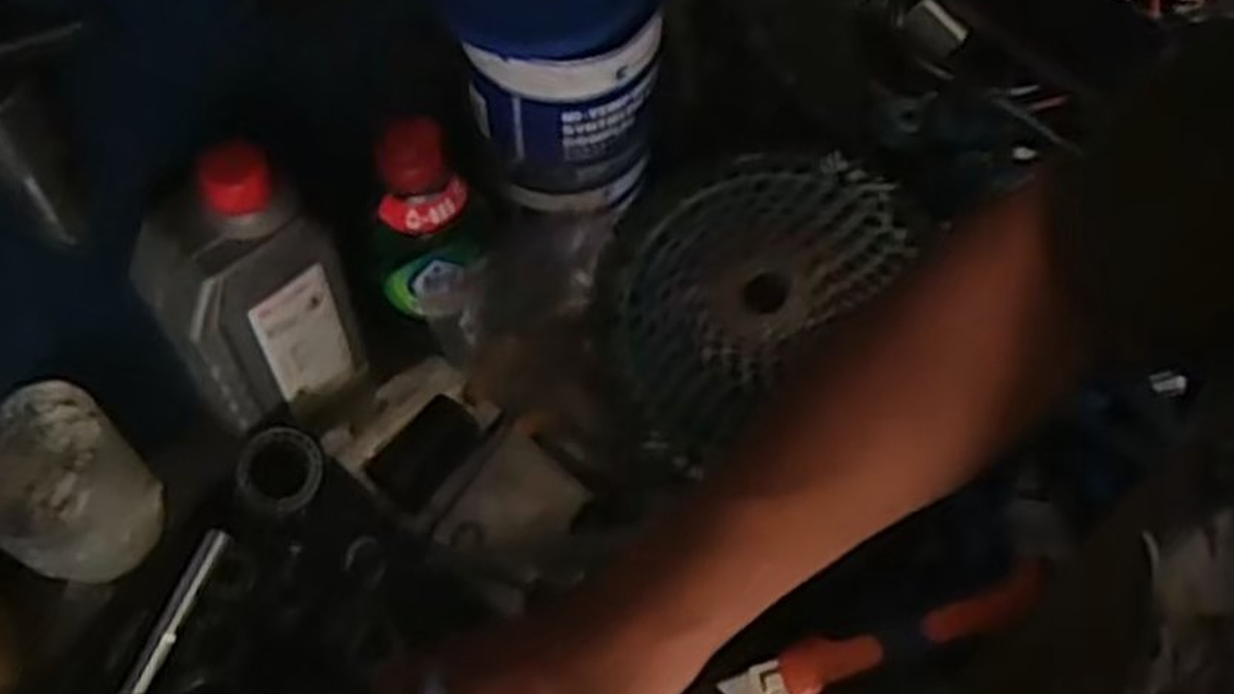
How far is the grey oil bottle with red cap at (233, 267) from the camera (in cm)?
54.4
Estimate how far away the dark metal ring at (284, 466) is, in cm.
57.4
